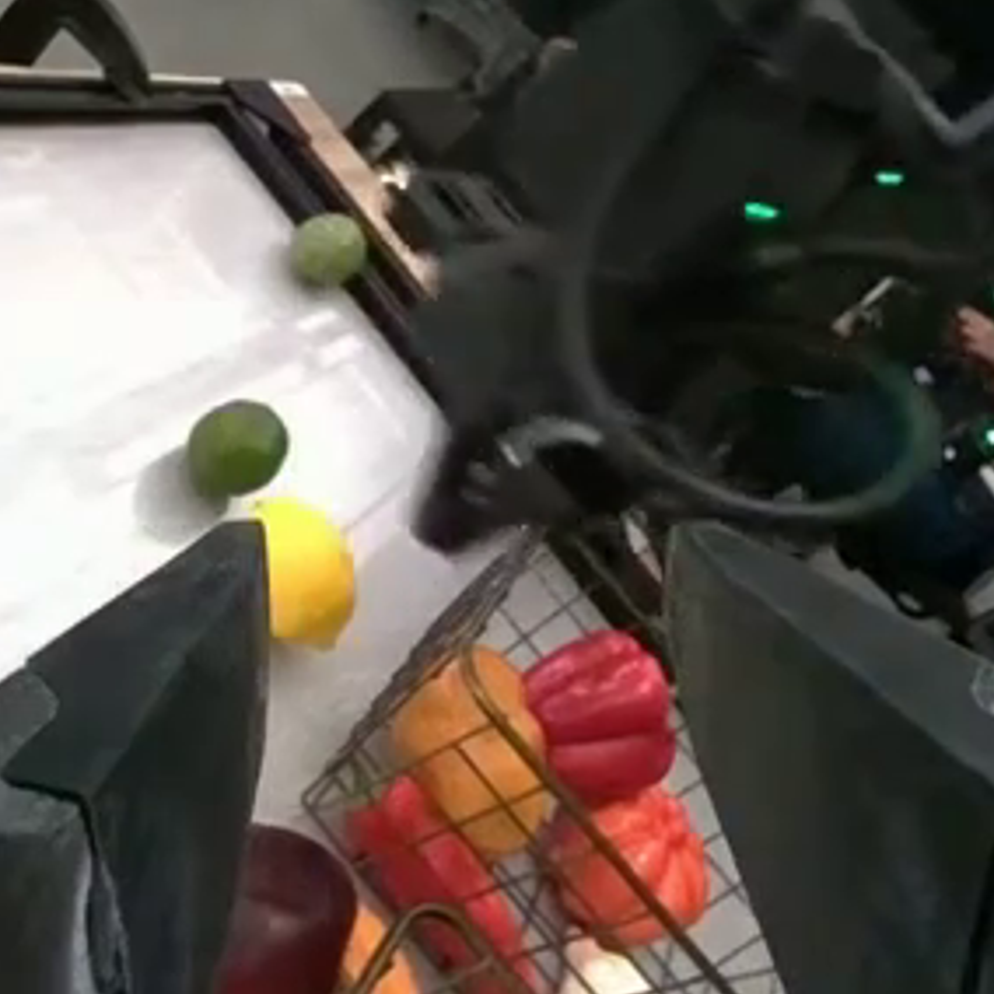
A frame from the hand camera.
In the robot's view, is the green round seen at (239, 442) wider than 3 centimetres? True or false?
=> true
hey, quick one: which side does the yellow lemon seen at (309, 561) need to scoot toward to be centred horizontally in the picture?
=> right
